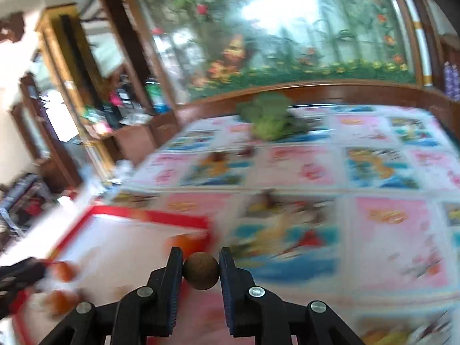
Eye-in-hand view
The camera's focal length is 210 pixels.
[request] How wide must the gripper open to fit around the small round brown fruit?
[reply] Around 2.1 cm across.
